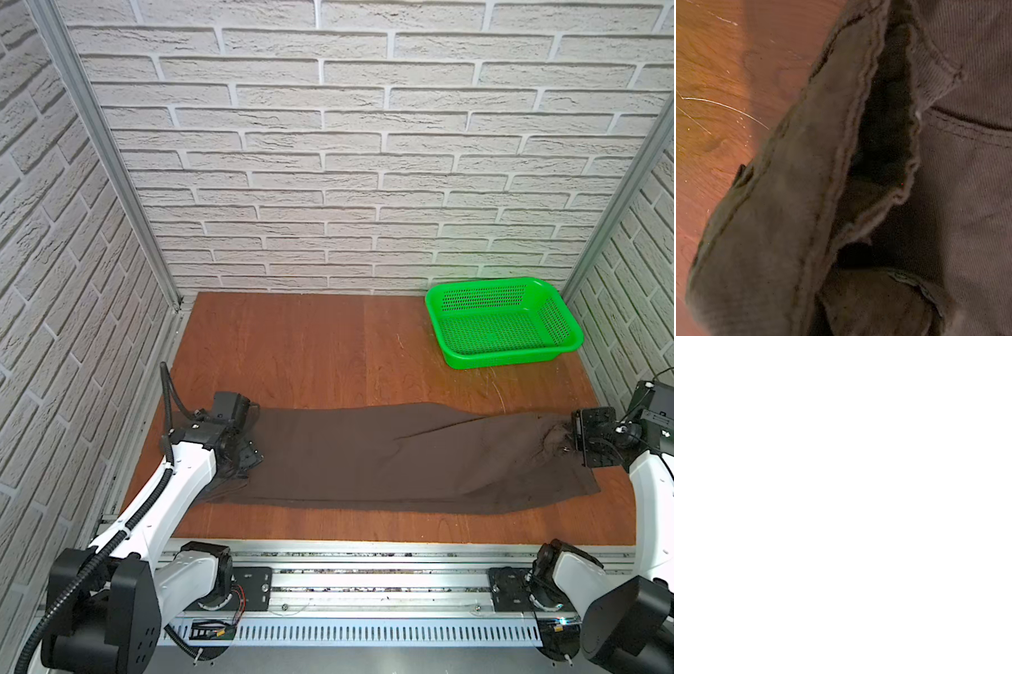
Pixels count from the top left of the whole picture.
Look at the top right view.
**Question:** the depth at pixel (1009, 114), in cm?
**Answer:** Roughly 18.7 cm.

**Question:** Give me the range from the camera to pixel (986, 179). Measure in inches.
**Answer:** About 8.1 in.

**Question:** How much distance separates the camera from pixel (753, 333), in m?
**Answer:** Maybe 0.068 m.

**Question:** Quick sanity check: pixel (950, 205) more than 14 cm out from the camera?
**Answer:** yes

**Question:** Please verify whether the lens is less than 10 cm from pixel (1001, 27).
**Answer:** no

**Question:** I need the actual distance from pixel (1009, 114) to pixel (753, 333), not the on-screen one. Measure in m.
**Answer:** Best guess: 0.164 m.

